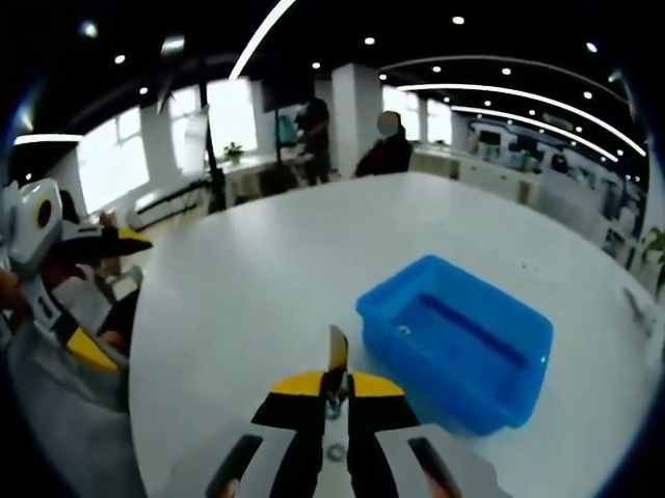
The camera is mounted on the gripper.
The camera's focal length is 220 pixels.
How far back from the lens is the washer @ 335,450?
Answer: about 12 centimeters
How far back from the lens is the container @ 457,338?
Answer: about 20 centimeters
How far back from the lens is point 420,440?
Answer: about 5 centimeters
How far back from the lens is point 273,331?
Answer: about 23 centimeters
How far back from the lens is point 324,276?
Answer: about 31 centimeters
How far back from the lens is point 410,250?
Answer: about 36 centimeters
